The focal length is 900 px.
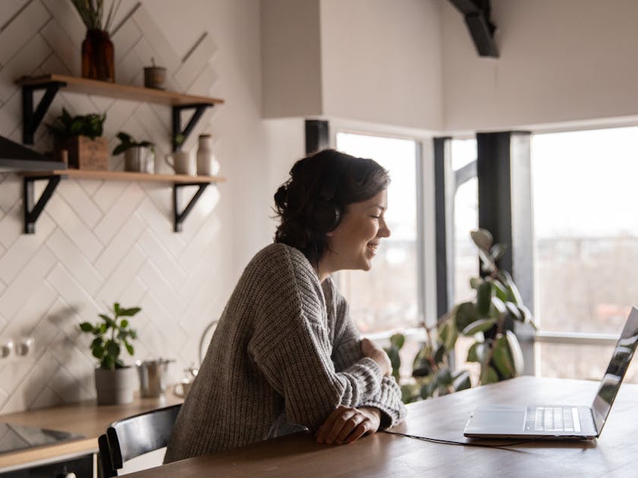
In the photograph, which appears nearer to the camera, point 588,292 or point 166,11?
point 166,11

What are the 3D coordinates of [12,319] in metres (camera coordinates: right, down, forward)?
(-0.98, 0.26, 2.92)

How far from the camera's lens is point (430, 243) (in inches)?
181

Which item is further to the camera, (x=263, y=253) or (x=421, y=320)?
(x=421, y=320)

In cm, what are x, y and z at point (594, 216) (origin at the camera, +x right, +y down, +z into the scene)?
(128, -11, 415)

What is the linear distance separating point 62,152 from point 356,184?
1.21m

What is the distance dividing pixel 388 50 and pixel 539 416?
2.43m

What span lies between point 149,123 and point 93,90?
0.33 metres

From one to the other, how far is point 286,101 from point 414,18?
91cm

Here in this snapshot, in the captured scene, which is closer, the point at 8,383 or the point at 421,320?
the point at 8,383

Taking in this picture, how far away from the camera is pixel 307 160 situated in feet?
6.90

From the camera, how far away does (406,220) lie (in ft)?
14.7

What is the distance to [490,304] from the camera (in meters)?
3.86

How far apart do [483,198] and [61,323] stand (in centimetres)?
218

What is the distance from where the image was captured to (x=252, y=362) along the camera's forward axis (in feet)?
6.21

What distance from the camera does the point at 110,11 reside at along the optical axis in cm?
316

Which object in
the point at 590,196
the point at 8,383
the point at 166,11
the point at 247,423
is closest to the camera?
the point at 247,423

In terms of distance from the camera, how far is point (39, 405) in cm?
299

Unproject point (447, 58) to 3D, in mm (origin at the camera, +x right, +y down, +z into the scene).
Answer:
(629, -884, 4391)

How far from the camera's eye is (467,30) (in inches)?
168

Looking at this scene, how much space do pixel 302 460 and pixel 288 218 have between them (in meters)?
0.64

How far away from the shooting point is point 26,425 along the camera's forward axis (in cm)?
271

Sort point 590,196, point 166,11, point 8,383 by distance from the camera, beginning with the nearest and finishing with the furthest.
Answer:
1. point 8,383
2. point 166,11
3. point 590,196
